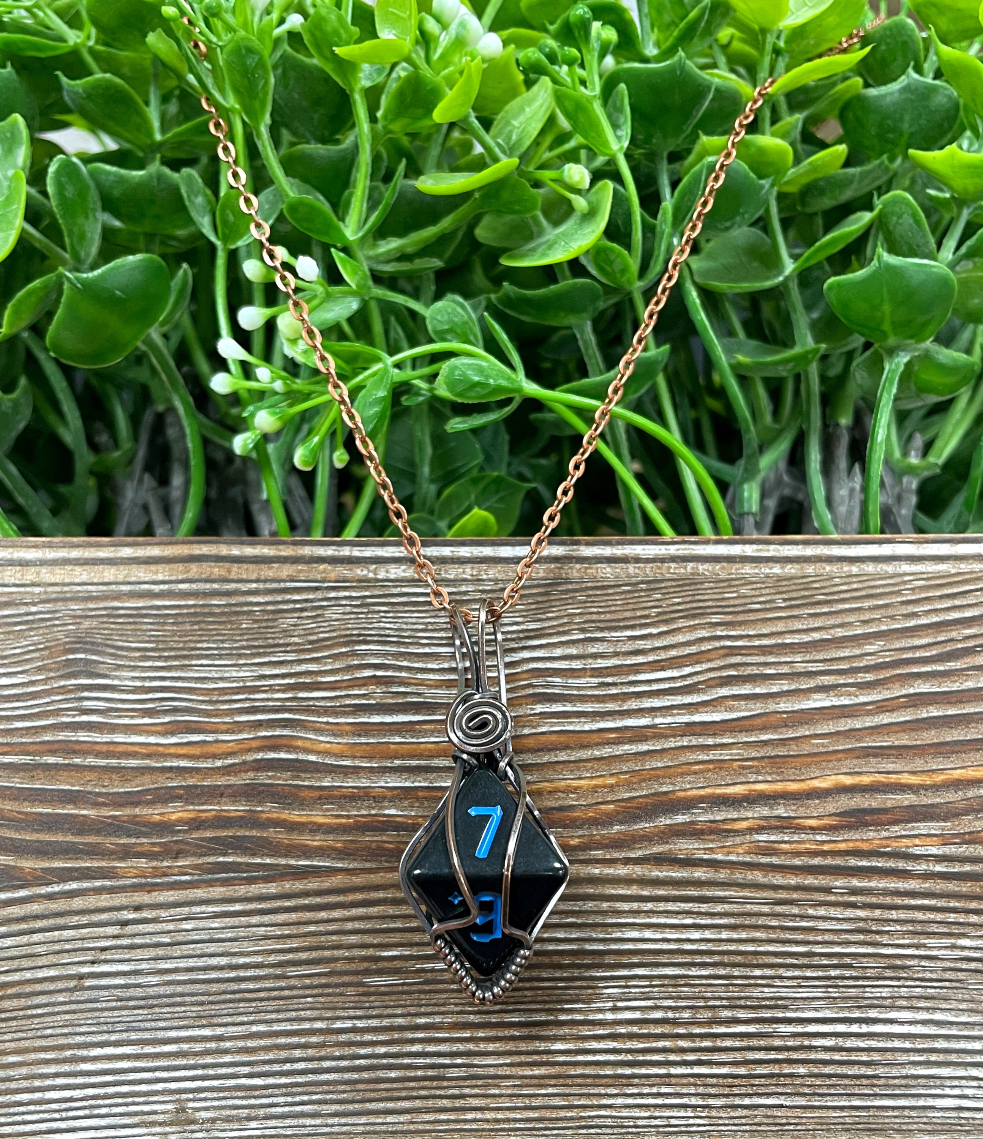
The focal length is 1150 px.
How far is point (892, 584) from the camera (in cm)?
13.0
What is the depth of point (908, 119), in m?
0.138
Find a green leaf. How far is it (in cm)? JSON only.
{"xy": [893, 298], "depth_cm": 12.6}
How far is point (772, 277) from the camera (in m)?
0.139
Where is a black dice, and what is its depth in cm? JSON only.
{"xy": [488, 869], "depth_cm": 11.5}
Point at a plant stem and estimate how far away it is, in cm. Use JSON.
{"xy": [808, 375], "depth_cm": 14.2}
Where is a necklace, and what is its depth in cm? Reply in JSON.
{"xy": [489, 802], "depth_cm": 11.8}
